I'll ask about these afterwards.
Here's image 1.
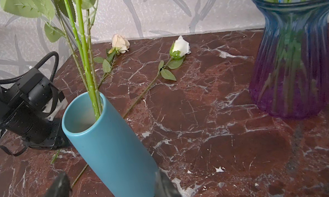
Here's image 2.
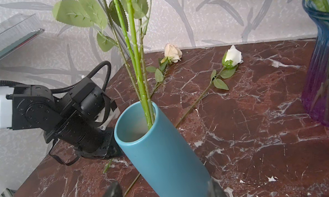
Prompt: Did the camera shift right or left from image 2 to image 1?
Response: Right.

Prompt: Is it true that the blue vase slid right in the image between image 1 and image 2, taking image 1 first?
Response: Yes.

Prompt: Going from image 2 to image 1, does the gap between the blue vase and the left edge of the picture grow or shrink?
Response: Shrink.

